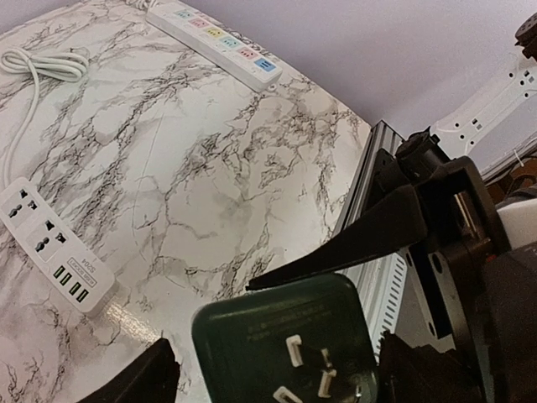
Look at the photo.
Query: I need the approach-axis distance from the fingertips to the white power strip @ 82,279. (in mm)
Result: 98 millimetres
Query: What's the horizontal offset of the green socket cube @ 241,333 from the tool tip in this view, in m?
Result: left by 0.010 metres
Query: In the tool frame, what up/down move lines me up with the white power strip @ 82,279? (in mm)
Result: down by 56 millimetres
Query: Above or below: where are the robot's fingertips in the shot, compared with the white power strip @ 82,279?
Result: below
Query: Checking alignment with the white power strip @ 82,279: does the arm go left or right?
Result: left
